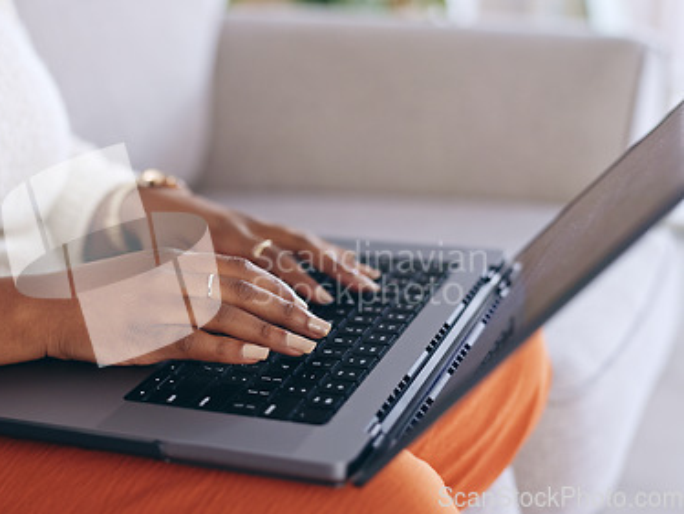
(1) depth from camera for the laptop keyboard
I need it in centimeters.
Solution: 88 cm
